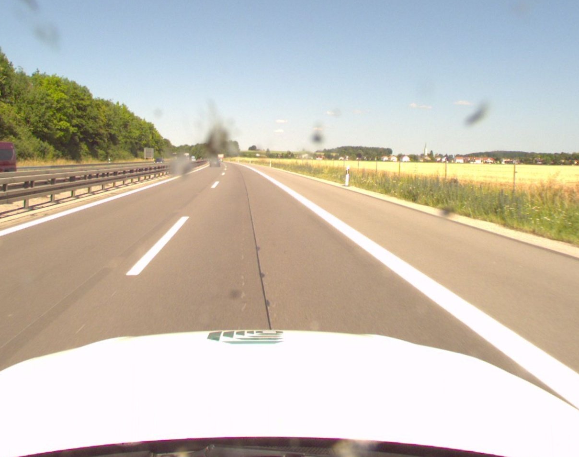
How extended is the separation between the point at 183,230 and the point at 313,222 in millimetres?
2948

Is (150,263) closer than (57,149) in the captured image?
Yes

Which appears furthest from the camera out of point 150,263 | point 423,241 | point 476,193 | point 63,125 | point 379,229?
point 63,125

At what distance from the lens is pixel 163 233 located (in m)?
9.44

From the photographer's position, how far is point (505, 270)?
6.52 metres

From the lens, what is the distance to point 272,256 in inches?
286

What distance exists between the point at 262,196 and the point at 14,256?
1116 cm

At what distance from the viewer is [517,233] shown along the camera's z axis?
32.0 ft

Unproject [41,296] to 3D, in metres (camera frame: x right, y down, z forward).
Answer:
(-2.79, 0.75, 5.11)

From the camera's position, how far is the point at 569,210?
11.6 metres

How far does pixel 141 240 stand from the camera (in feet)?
28.1

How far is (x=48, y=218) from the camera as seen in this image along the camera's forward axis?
11503 millimetres

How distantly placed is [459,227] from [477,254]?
2740mm

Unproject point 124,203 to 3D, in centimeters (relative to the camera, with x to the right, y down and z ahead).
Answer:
(-571, -85, 1546)

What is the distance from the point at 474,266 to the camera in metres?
6.76

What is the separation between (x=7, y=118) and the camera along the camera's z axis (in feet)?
152

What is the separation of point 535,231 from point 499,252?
3.25 metres

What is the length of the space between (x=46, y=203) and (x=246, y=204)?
22.0 feet

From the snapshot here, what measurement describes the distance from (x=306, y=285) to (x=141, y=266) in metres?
2.43

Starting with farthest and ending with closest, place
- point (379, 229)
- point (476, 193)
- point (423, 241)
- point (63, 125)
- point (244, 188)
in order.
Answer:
point (63, 125) → point (244, 188) → point (476, 193) → point (379, 229) → point (423, 241)

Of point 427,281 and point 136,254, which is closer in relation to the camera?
point 427,281

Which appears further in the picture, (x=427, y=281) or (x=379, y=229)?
(x=379, y=229)

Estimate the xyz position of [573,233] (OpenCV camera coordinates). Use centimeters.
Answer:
(526, 1, 951)
